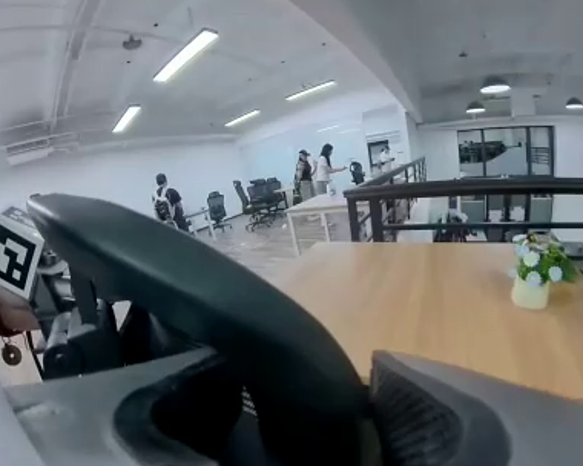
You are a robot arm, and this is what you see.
> How far off is point (503, 262) from whoever took this picture? [feet]
Estimated at 2.3 feet.
> Give me the range from the camera to point (312, 28). [feet]
It's about 10.9 feet away.
> I'd like to know which is nearer the camera: point (373, 219) or point (375, 247).
point (375, 247)
> So how far away from us is point (181, 138) in this picture? [feet]
That's 19.3 feet.
> Report the depth value at point (347, 83). [feet]
I'd estimate 16.9 feet.
> How much distance separates the camera from point (464, 57)? [feet]
Close to 11.9 feet.
